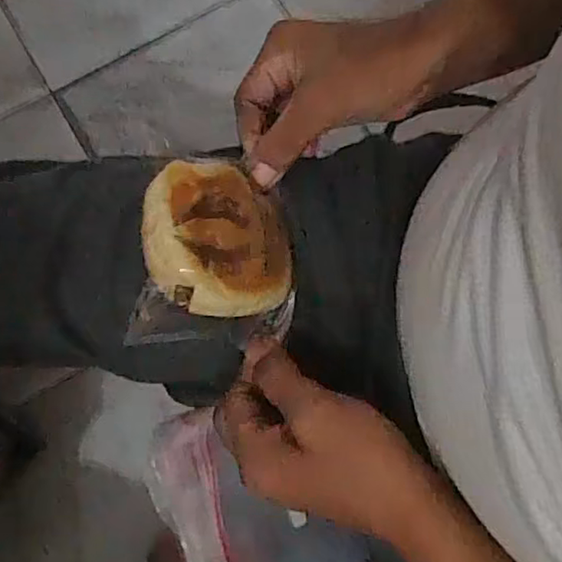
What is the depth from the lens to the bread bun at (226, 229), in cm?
36.4
